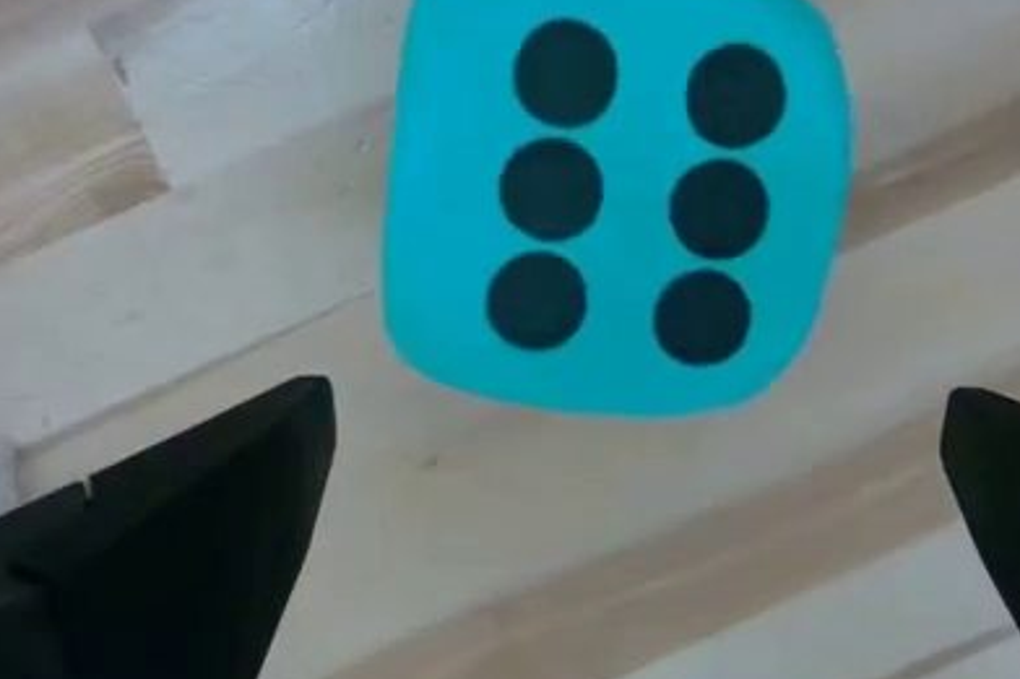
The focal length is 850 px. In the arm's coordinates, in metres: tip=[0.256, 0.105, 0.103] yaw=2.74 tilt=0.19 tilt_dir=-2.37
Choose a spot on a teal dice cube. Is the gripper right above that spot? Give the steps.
Teal dice cube: at (615, 178)
Going straight down, the gripper lands at: (608, 339)
Error right in the image ≈ 0.001 m
Error up in the image ≈ 0.028 m
Image right, in the arm's axes = (cos(yaw), sin(yaw)) = (cos(2.74), sin(2.74)) = (-0.920, 0.391)
Image up, in the arm's axes = (-sin(yaw), cos(yaw)) = (-0.391, -0.920)
Move = error right · image right + error up · image up = 0.001 · (-0.920, 0.391) + 0.028 · (-0.391, -0.920) = (-0.012, -0.025) m
Goal = tip + move = (0.256, 0.105) + (-0.012, -0.025) = (0.244, 0.080) m
Distance to move = √((-0.012)² + (-0.025)²) = 0.028 m
Lined up (within 0.02 m)? 0.028 ≥ 0.02, so no
